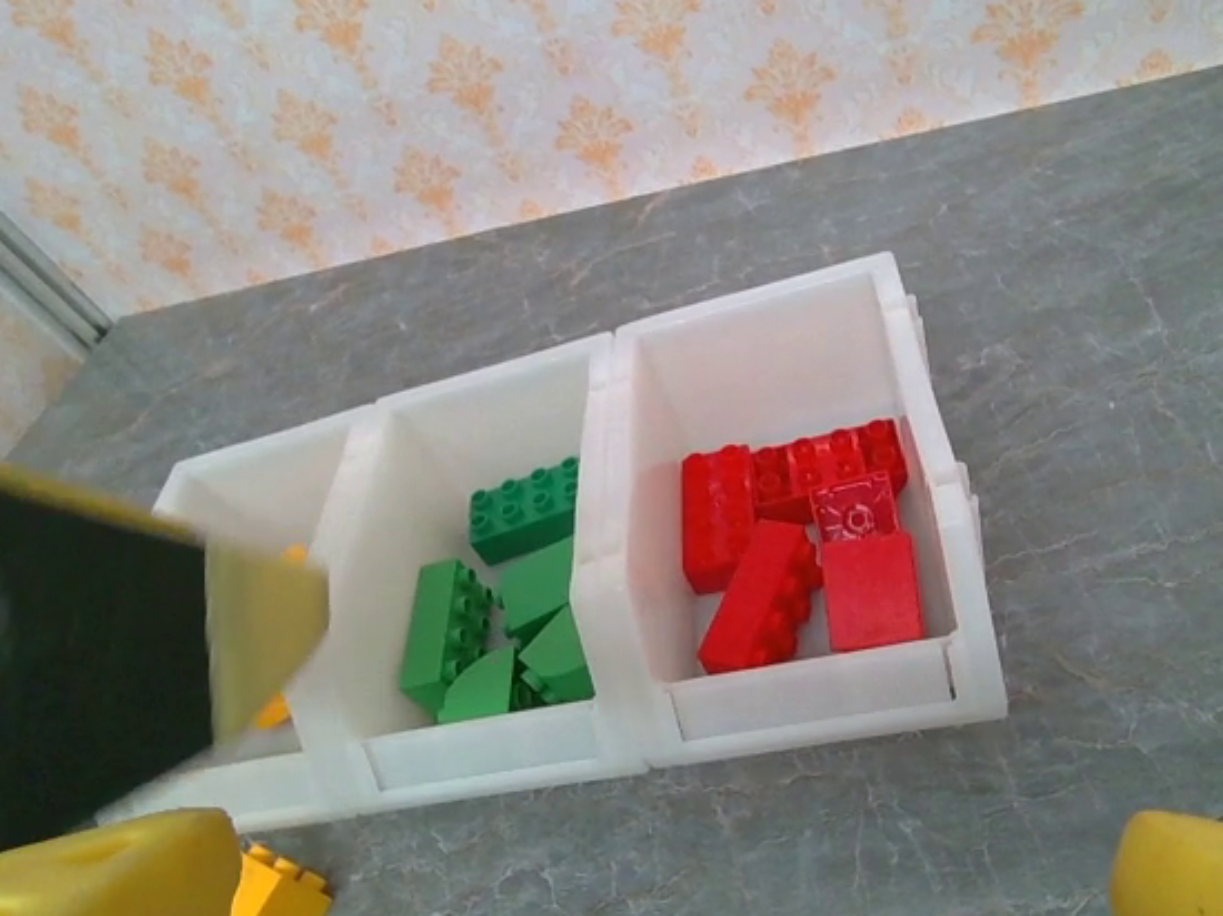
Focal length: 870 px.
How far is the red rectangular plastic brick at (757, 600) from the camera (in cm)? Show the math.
True size ~ 3.3 cm
Edges: (727, 587), (804, 622)
Size in pixels = sqrt((804 - 727)**2 + (622 - 587)**2) = 85 px
Depth = focal length * true size / size in pixels = 870 * 3.3 / 85 = 33.8 cm
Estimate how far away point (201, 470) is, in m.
0.429
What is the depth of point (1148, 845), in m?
0.088
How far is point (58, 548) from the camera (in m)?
0.125
